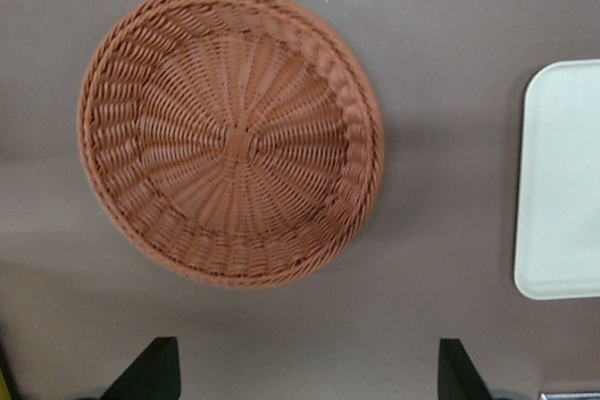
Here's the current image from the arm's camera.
**Is the basket more than 50 centimetres wide, edge to edge? True or false?**
false

**From this vantage point, how far off is the basket? [cm]**
45.5 centimetres

